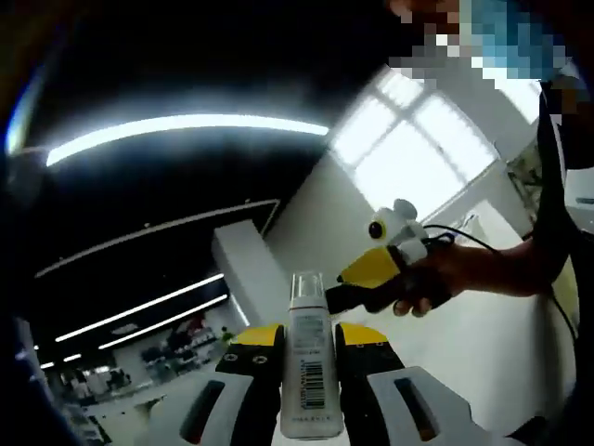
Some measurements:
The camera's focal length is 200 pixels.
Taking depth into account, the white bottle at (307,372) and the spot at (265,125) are 6.8 feet apart.
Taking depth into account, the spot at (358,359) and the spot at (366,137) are 9.1 feet apart.
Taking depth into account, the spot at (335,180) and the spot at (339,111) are 3.5 feet apart.
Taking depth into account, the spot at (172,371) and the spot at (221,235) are 13.1 feet apart.
